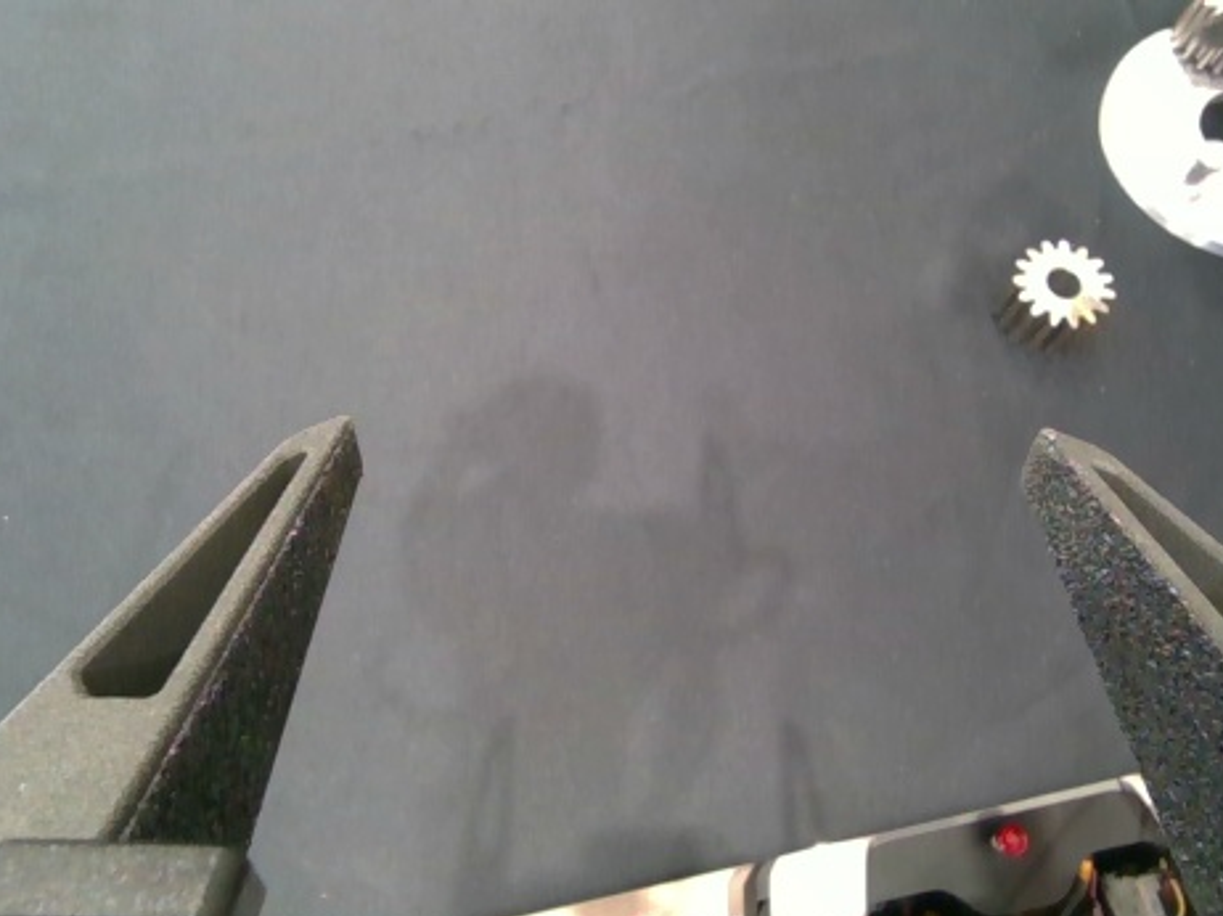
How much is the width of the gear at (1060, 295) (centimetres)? 3.6 cm.
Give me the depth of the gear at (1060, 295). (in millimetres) 370 mm.
